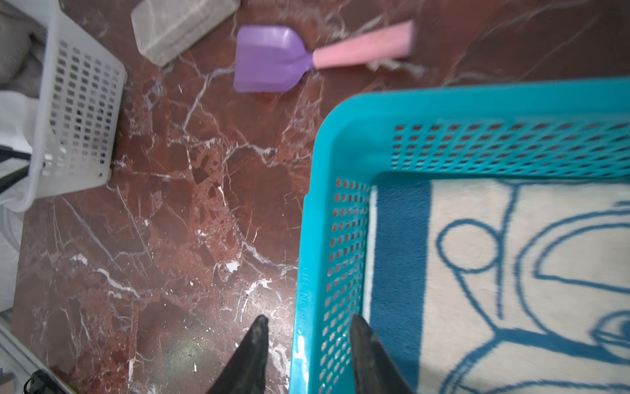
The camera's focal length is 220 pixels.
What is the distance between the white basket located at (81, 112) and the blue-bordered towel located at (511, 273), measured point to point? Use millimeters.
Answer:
531 millimeters
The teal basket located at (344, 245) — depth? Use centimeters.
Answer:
17.5 centimeters
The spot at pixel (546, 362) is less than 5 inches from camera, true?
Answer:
No
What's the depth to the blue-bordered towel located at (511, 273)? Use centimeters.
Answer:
18.2 centimeters
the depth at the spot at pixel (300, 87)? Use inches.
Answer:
10.6 inches
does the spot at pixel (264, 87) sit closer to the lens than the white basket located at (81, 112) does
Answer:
Yes
